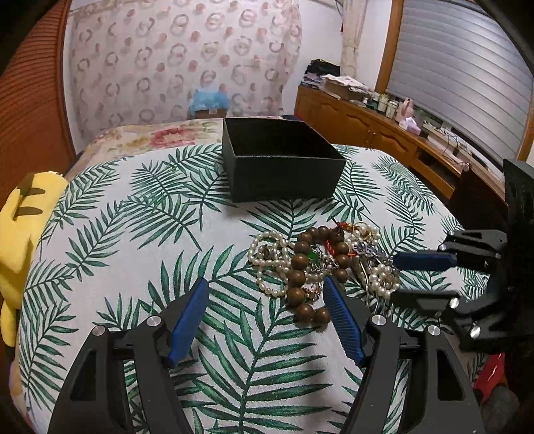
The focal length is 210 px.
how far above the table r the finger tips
27 millimetres
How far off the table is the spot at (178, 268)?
0 millimetres
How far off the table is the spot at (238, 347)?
0 millimetres
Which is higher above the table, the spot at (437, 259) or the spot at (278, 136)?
the spot at (437, 259)
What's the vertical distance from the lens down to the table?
145 millimetres
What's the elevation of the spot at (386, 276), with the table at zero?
22 millimetres
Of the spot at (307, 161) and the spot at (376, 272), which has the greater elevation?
the spot at (307, 161)
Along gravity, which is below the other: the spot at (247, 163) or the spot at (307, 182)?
the spot at (307, 182)
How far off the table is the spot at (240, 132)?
36 millimetres
